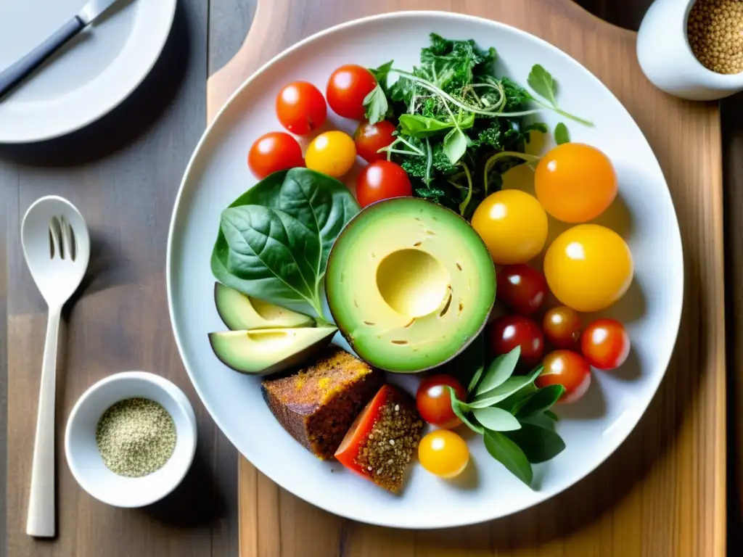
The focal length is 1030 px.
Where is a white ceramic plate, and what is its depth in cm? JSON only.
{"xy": [483, 472], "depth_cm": 52.0}
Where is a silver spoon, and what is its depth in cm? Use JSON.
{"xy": [56, 287], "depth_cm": 57.3}
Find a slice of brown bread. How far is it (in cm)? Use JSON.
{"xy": [321, 399], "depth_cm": 50.3}
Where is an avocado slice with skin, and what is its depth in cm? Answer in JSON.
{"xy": [408, 283], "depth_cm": 51.3}
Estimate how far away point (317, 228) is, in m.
0.522
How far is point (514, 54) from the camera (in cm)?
52.9
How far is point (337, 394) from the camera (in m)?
0.505
